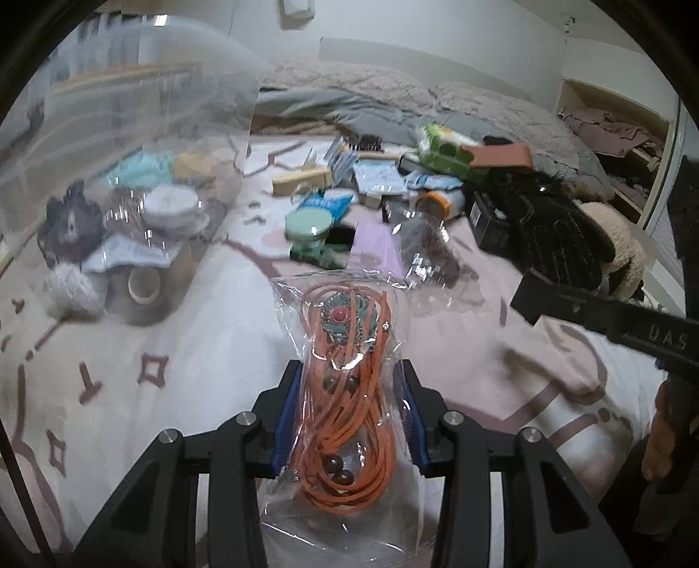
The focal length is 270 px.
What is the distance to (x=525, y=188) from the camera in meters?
0.27

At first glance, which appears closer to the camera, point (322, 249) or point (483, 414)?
point (483, 414)

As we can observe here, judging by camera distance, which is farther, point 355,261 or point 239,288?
point 355,261

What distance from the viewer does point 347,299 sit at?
0.13 meters

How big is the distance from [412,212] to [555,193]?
21.1 centimetres

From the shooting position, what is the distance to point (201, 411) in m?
0.12

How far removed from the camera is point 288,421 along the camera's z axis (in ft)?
0.27

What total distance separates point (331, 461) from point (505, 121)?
1.14 meters

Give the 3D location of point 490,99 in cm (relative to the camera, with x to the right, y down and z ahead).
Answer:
(56.0, -77.7, 71.3)

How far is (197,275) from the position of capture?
21.4 cm

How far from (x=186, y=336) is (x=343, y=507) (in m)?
0.15

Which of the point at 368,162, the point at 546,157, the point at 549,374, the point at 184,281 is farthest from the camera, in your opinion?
the point at 546,157

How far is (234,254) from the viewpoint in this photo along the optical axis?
0.24 metres

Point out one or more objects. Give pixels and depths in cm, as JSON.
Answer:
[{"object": "turquoise pendant", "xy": [344, 314], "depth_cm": 12.6}]

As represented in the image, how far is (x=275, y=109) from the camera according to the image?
24.89 inches

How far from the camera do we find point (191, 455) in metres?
0.06

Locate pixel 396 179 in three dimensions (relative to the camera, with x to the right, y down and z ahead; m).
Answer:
(0.069, -0.169, 0.346)

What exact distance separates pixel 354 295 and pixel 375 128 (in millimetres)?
758
